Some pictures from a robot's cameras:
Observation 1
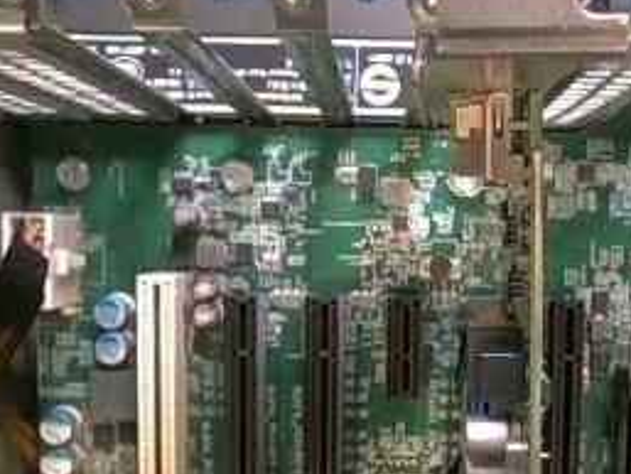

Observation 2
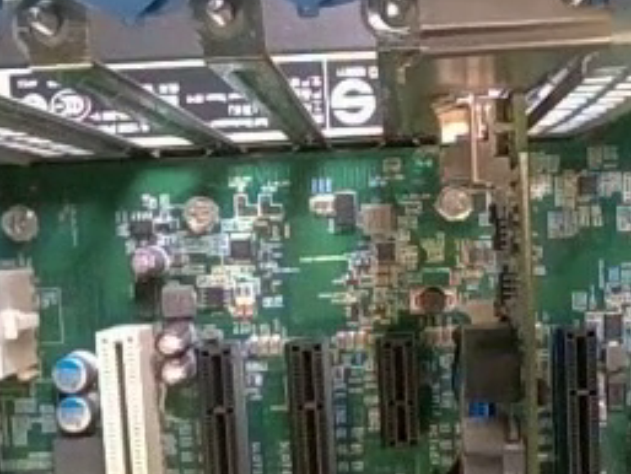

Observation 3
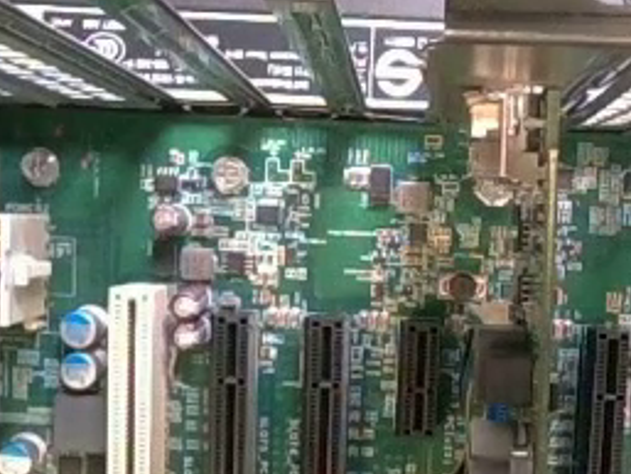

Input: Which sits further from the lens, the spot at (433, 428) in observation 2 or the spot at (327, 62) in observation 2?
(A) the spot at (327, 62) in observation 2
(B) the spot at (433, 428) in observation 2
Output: (B)
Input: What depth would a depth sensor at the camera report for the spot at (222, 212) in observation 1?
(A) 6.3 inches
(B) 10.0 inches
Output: (B)
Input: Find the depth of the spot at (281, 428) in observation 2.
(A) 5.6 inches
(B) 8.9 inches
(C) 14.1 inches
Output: (B)
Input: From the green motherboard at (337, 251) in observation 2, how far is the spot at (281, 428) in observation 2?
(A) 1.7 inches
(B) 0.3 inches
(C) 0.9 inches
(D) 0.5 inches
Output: (A)
